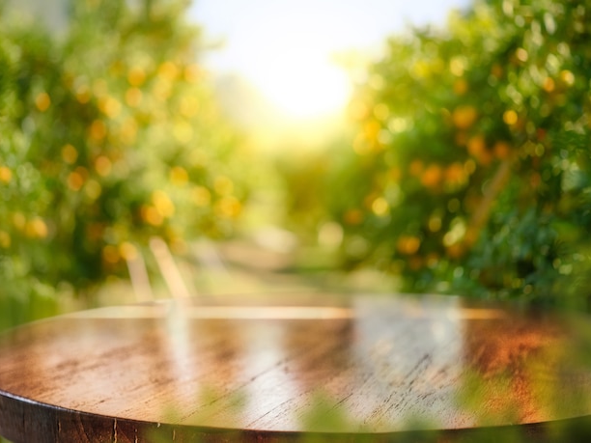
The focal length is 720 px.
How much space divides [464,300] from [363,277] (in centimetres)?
529

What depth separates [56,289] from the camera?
11.1 feet

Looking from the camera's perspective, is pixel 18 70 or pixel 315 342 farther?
pixel 18 70

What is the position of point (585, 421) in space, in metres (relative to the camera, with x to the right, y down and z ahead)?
(0.32, 0.22, 0.80)

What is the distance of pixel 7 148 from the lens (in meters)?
2.50

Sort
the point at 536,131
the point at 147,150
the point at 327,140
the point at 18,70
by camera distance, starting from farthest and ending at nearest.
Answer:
1. the point at 327,140
2. the point at 147,150
3. the point at 18,70
4. the point at 536,131

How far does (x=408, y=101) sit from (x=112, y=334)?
5.98 feet

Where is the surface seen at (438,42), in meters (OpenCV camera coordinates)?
(0.53, -0.65, 2.64)

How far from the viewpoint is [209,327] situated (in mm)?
1507

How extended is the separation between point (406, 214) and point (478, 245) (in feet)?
2.19

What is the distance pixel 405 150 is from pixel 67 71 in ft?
5.72

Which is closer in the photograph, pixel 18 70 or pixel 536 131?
pixel 536 131

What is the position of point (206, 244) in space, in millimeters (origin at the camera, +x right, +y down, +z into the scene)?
(-764, 198, 6164)

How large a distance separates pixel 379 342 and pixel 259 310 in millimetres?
524

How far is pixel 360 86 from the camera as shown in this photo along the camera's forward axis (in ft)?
10.1

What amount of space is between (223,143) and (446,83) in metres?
2.28

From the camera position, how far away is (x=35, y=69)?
3.38m

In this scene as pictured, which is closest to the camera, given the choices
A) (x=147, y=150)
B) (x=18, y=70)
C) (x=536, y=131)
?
(x=536, y=131)

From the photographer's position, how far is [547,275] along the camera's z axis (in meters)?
1.84

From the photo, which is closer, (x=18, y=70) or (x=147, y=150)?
(x=18, y=70)

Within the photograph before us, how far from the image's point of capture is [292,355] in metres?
1.19

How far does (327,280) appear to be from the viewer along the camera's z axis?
22.4ft

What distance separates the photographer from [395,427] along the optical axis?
0.77m
